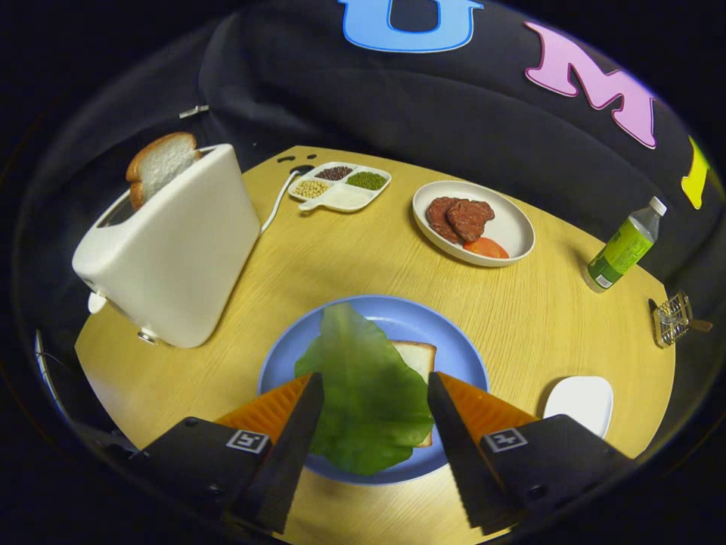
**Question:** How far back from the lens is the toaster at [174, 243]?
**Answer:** Roughly 0.166 metres from the viewpoint.

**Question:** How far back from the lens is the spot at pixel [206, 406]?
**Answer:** Roughly 0.186 metres from the viewpoint.

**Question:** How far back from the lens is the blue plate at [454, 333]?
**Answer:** Roughly 0.216 metres from the viewpoint.

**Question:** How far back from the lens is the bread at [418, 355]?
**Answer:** Roughly 0.205 metres from the viewpoint.

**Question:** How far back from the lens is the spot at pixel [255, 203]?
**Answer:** Roughly 0.411 metres from the viewpoint.

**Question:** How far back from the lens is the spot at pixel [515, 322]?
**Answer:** Roughly 0.255 metres from the viewpoint.

